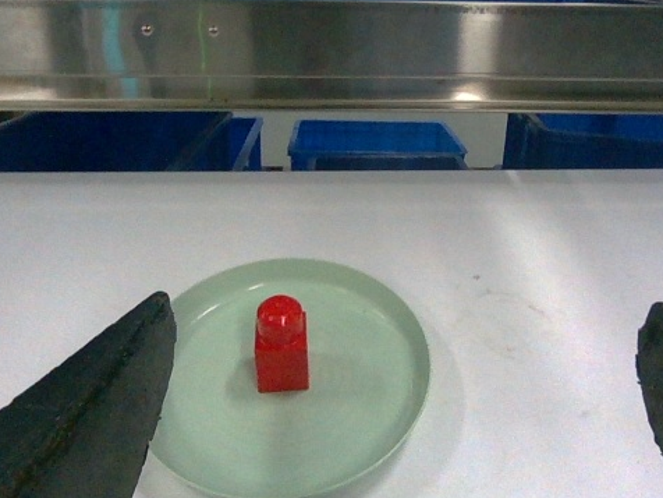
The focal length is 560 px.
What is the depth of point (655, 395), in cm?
9.3
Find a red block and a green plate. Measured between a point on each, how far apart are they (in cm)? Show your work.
Red block: at (280, 335), depth: about 31.4 cm
Green plate: at (243, 444), depth: about 30.8 cm
Offset across the image: about 6.2 cm
Depth offset = 31.4 - 30.8 = 0.6 cm
Total distance = sqrt(offset across the image^2 + depth offset^2) = sqrt(6.2^2 + 0.6^2) = 6.2 cm
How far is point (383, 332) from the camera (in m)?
0.383
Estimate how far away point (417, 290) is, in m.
0.426
